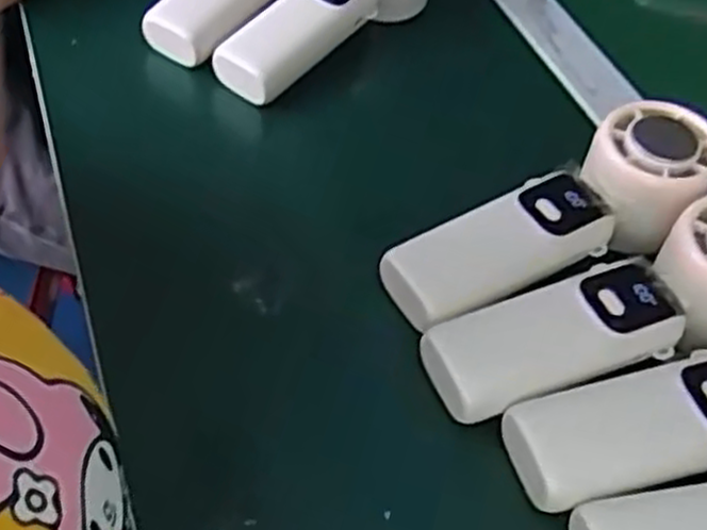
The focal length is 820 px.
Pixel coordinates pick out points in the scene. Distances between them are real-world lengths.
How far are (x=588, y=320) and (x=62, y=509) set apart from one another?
22.6cm

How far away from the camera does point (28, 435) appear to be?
20.8cm

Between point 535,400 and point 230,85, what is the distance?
0.783ft

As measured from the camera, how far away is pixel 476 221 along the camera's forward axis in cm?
37.9

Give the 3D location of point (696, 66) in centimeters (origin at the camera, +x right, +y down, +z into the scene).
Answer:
(28.0, -16.3, 70.0)

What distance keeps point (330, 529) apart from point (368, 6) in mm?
294

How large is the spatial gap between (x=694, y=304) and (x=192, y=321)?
0.709ft

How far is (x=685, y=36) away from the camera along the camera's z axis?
0.670 metres

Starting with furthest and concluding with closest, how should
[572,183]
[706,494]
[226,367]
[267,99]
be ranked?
1. [267,99]
2. [572,183]
3. [226,367]
4. [706,494]

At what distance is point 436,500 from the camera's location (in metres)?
0.324

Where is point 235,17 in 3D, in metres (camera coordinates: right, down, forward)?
(-0.067, -0.141, 0.459)

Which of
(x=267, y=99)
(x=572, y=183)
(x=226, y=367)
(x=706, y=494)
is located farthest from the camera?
(x=267, y=99)

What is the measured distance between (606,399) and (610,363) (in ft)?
0.053

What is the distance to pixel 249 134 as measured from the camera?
0.467m

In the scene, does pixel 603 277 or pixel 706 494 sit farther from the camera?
pixel 603 277

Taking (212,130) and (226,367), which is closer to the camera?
(226,367)

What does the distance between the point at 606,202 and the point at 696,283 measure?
55 millimetres

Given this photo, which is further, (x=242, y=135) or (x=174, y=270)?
(x=242, y=135)

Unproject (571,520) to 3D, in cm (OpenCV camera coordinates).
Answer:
(7.9, 9.4, 31.1)

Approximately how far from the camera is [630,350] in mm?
347

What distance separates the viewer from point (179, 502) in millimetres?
298

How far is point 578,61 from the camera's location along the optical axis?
1.717 feet

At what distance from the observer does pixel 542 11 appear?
55.4 cm
